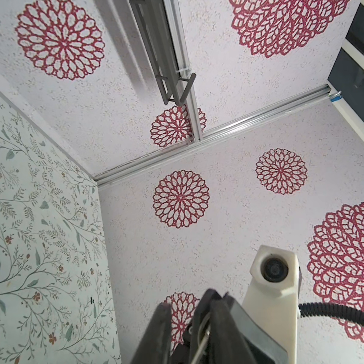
the thin silver key at (198, 357) distance to camera (centimeters)	10.7
the spot at pixel (193, 233) vs the spot at pixel (136, 33) depth delta (centimeters)	23.9
the spot at pixel (247, 22) depth value (centimeters)	57.9
range to the spot at pixel (68, 37) (centimeters)	52.5
the spot at pixel (52, 148) or the spot at pixel (29, 264) in front	spot at pixel (29, 264)
the spot at pixel (247, 22) to the thin silver key at (198, 357) dist (centimeters)	66.8
distance from camera to the spot at pixel (54, 306) (centimeters)	47.0
